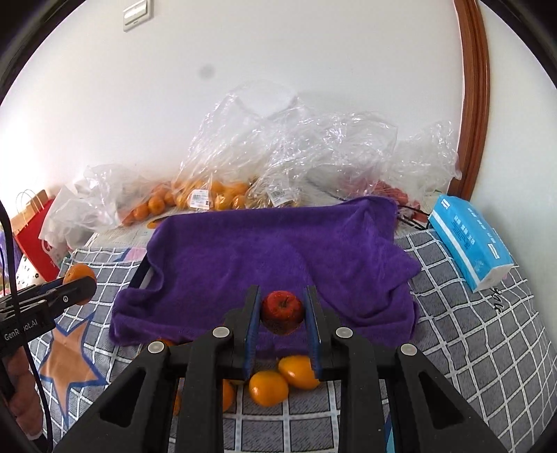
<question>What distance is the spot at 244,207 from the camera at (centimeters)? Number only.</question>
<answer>38.5</answer>
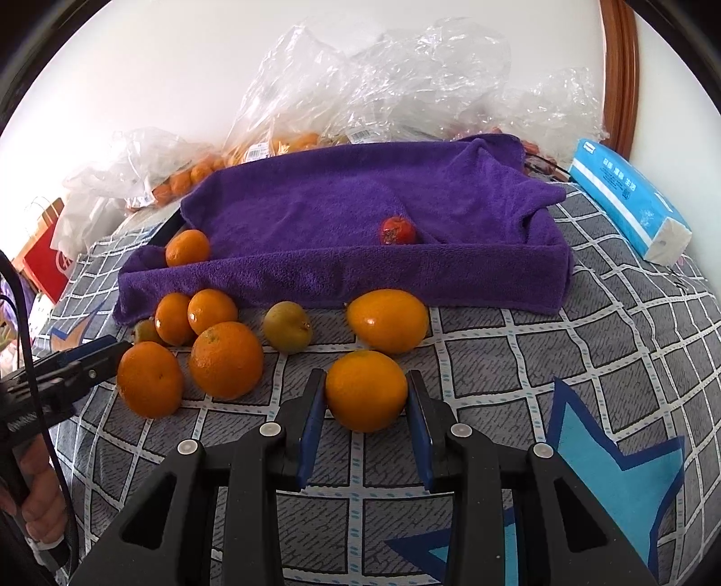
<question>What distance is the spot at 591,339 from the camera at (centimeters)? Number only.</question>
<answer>12.1</answer>
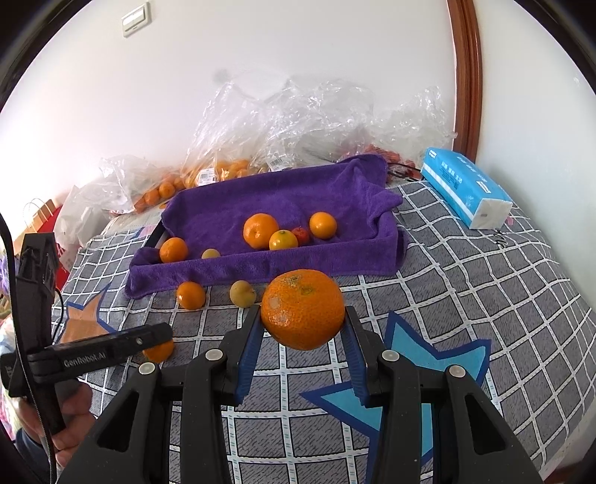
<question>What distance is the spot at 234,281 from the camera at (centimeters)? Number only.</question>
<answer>24.2</answer>
